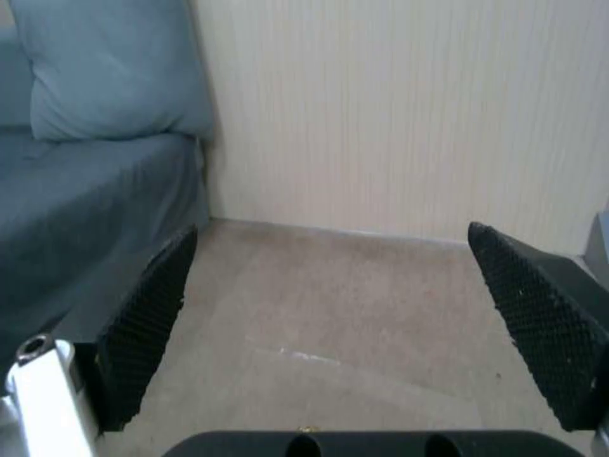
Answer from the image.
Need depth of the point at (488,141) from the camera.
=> 83.0 centimeters
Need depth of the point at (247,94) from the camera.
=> 100.6 centimeters
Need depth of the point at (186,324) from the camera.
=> 81.5 centimeters
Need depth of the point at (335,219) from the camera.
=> 106.8 centimeters
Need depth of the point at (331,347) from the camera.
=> 71.7 centimeters
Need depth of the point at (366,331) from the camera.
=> 74.4 centimeters
